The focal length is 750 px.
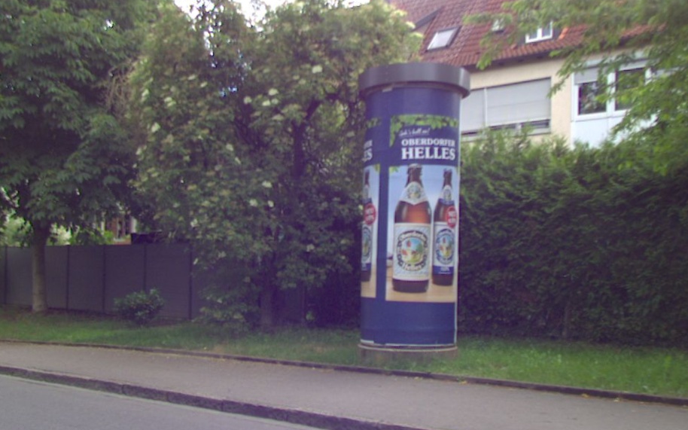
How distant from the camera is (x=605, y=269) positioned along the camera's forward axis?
12.1 meters

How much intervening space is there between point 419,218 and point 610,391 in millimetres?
3321

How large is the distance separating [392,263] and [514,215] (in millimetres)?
3326

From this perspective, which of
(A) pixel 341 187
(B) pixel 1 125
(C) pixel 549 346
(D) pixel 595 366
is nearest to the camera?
(D) pixel 595 366

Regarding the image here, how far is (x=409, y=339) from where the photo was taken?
10.3 meters

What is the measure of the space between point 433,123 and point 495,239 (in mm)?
3149

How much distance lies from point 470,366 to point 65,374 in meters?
5.84

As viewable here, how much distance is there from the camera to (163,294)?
61.5ft

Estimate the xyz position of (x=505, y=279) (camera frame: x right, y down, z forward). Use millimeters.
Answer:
(2715, 1081, 12921)

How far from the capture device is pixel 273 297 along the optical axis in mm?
14649

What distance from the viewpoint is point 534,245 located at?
1264 centimetres

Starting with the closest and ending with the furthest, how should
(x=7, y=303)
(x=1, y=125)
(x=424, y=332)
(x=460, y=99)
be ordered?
(x=424, y=332)
(x=460, y=99)
(x=1, y=125)
(x=7, y=303)

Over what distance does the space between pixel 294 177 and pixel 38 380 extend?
6.21 m

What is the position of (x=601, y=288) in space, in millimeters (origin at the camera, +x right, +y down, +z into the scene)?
(4020, 1125, 12075)

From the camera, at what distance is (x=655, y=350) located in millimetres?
11461

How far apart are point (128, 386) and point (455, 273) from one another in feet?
15.5

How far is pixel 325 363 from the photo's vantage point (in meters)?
10.9

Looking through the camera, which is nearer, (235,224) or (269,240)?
(235,224)

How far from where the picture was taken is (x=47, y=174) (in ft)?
54.0

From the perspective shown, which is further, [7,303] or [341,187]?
[7,303]

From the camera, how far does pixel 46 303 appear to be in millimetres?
19775

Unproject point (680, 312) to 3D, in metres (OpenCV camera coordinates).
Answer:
(5.10, 1.46, 11.77)

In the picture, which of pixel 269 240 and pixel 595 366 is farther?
pixel 269 240
